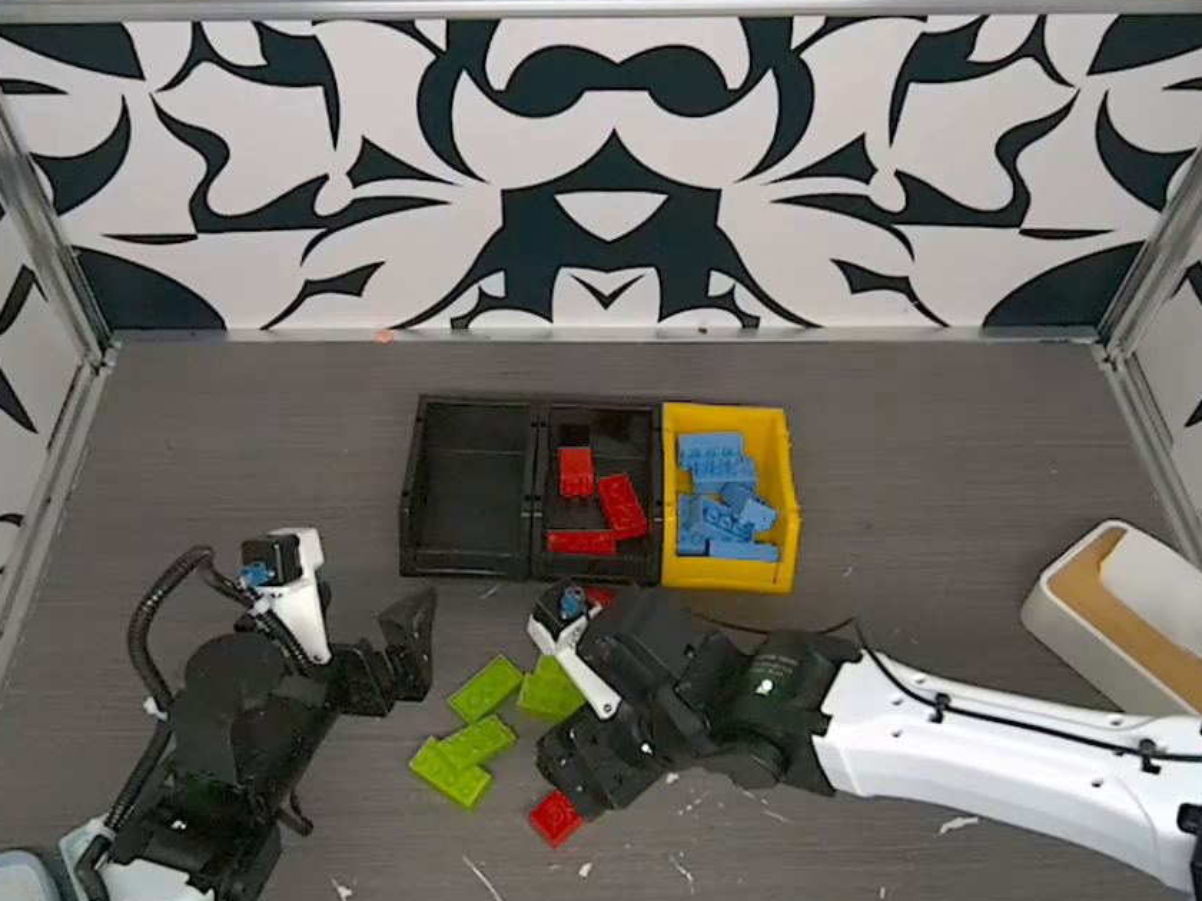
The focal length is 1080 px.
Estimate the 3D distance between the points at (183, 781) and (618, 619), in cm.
27.7
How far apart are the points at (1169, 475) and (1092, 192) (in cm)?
32.1
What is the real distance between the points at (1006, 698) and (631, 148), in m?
0.735
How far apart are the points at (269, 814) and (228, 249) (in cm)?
71.9
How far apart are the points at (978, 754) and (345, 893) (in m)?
0.537
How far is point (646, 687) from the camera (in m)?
0.644
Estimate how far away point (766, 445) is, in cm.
108.4
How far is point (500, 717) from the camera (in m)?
0.937
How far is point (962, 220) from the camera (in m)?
1.186
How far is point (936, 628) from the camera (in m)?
1.011
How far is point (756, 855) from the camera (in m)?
0.886
